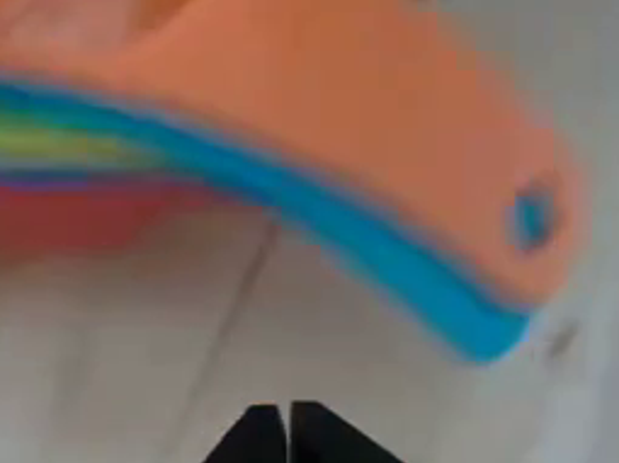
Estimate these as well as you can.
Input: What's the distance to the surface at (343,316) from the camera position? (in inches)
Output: Approximately 7.1 in.
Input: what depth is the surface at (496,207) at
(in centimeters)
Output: About 12.9 cm from the camera.
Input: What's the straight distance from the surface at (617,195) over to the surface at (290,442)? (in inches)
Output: Roughly 5.9 in.
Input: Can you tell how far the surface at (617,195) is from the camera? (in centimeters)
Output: I'd estimate 21.3 cm.
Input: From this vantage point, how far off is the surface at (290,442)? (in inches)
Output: I'd say 3.6 in.
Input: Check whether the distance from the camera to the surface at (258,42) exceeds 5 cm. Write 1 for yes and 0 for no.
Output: 1
